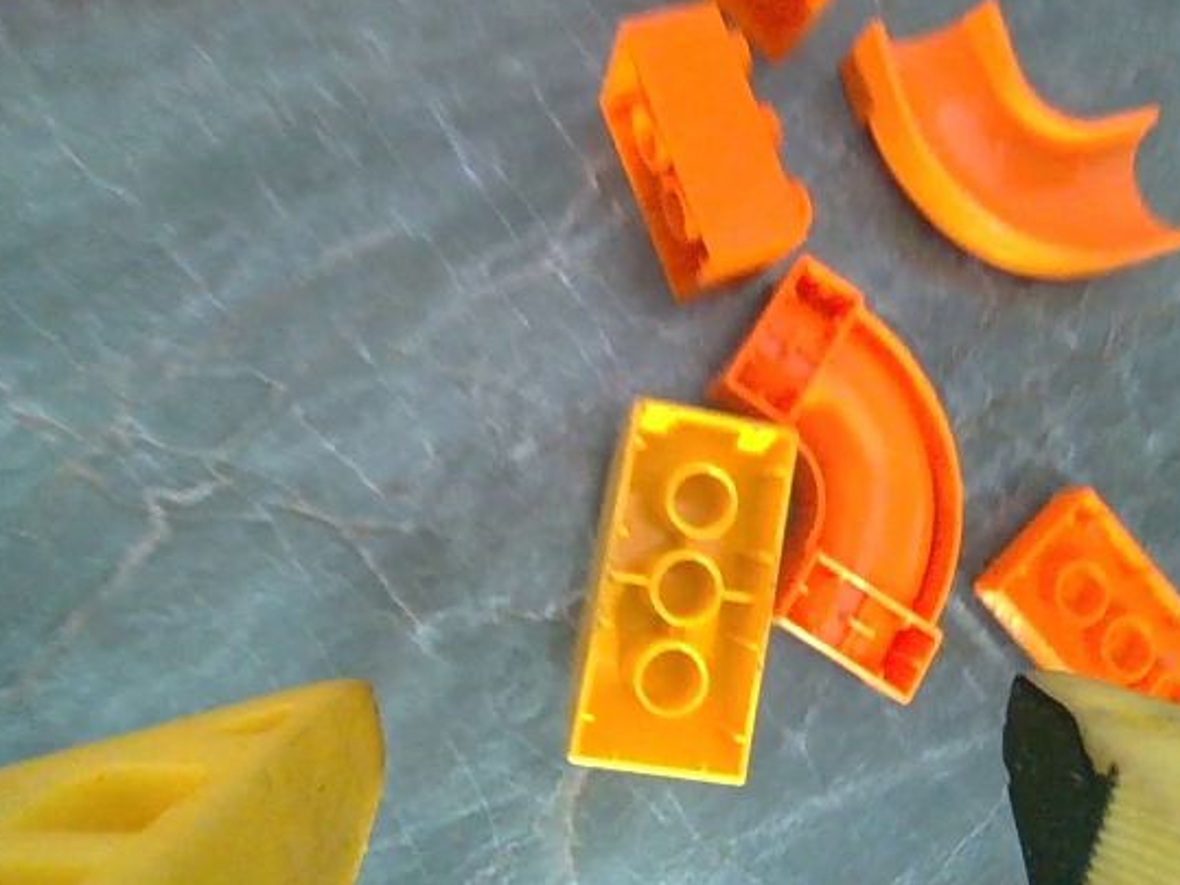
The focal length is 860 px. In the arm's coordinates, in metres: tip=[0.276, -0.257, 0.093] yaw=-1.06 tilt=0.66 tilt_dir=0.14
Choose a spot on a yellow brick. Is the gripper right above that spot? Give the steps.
Yellow brick: pixel (681, 588)
Spot straight below the gripper: (599, 651)
Gap right in the picture ≈ 0.015 m
Gap up in the picture ≈ 0.010 m
Picture right, in the arm's axes = (cos(yaw), sin(yaw)) = (cos(-1.06), sin(-1.06)) = (0.489, -0.872)
Picture up, in the arm's axes = (-sin(yaw), cos(yaw)) = (0.872, 0.489)
Move = gap right × picture right + gap up × picture up = 0.015 × (0.489, -0.872) + 0.010 × (0.872, 0.489) = (0.016, -0.008) m
New position = tip + move = (0.276, -0.257) + (0.016, -0.008) = (0.292, -0.265) m
Length of the move = √(0.016² + (-0.008)²) = 0.018 m
Lined up (within 0.02 m)? 0.018 < 0.02, so yes
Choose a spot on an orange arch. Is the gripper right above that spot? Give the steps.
Orange arch: pixel (872, 498)
Spot straight below the gripper: (599, 651)
Gap right in the picture ≈ 0.057 m
Gap up in the picture ≈ 0.026 m
Picture right, in the arm's axes = (cos(yaw), sin(yaw)) = (cos(-1.06), sin(-1.06)) = (0.489, -0.872)
Picture up, in the arm's axes = (-sin(yaw), cos(yaw)) = (0.872, 0.489)
Move = gap right × picture right + gap up × picture up = 0.057 × (0.489, -0.872) + 0.026 × (0.872, 0.489) = (0.051, -0.037) m
New position = tip + move = (0.276, -0.257) + (0.051, -0.037) = (0.327, -0.294) m
Length of the move = √(0.051² + (-0.037)²) = 0.063 m
Lined up (within 0.02 m)? 0.063 ≥ 0.02, so no
